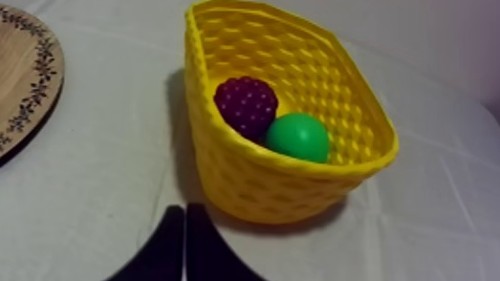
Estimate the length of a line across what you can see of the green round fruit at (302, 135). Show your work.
True size ≈ 6.3 cm
Edge pixels: (269, 127), (330, 143)
Apparent size = √((330 − 269)² + (143 − 127)²) = 63 px
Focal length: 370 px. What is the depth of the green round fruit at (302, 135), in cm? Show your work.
Depth = focal length × true size ÷ apparent size = 370 × 6.3 ÷ 63 = 37.0 cm
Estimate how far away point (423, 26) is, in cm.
60.2
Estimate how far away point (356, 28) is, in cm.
62.9
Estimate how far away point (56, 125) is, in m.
0.337
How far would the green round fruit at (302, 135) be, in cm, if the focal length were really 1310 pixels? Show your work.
Depth = focal length × true size ÷ apparent size = 1310 × 6.3 ÷ 63 = 131.0 cm
